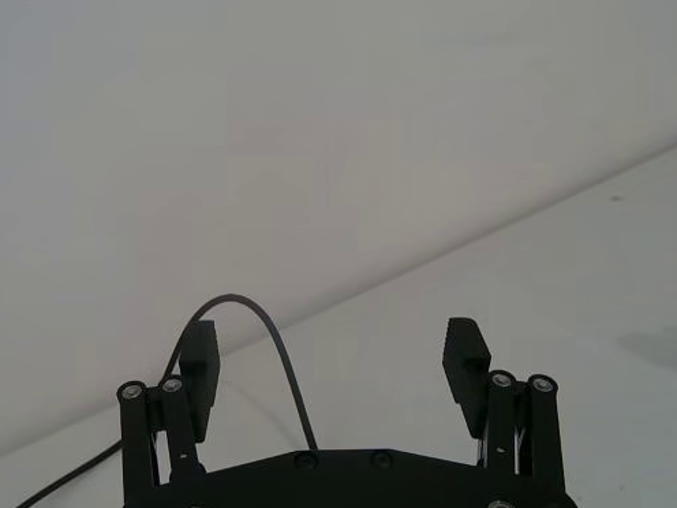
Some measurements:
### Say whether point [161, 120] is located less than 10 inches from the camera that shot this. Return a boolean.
false

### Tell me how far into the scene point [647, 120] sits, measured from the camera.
I'd estimate 640 millimetres.

